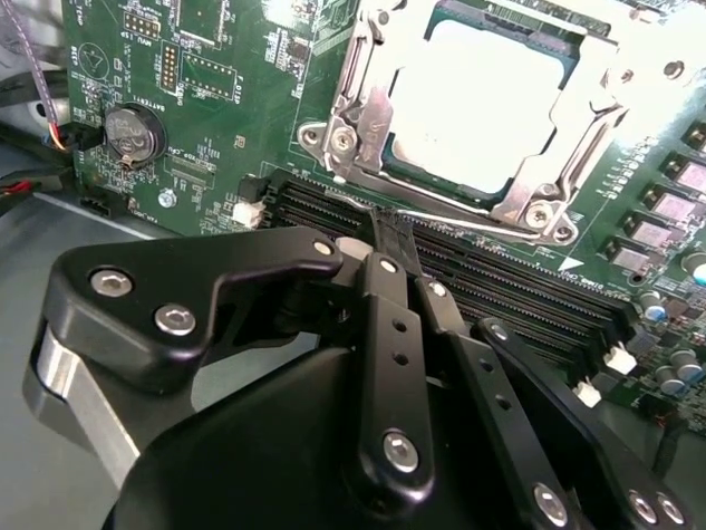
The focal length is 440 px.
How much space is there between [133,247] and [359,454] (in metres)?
0.056

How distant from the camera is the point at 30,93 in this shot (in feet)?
0.598

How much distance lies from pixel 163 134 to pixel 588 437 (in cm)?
16.7

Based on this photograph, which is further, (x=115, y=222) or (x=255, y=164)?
(x=115, y=222)

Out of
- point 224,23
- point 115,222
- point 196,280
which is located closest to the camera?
point 196,280

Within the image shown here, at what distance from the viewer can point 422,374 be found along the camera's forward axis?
0.084 metres

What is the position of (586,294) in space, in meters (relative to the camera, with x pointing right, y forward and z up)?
(0.085, 0.160, -0.011)

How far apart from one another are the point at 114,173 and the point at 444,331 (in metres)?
0.153

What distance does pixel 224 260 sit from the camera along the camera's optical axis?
0.305ft

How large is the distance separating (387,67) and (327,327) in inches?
3.10

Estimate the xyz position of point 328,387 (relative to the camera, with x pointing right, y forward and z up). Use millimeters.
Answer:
(-4, 80, -22)

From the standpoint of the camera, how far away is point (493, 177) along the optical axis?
141 millimetres

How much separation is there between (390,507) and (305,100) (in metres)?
0.127

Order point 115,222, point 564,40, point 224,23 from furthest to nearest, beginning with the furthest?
point 115,222
point 224,23
point 564,40

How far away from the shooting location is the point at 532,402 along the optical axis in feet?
0.344

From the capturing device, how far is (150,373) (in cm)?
6.9

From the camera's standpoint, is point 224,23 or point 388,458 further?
point 224,23

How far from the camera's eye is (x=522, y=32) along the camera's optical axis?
120 millimetres

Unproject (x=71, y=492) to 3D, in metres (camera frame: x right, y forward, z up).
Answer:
(-0.070, 0.109, -0.057)

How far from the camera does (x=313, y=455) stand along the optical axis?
6.6 cm

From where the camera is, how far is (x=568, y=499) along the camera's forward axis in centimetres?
7.1

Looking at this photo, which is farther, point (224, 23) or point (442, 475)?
point (224, 23)

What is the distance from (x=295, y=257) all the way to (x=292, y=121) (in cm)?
6.8
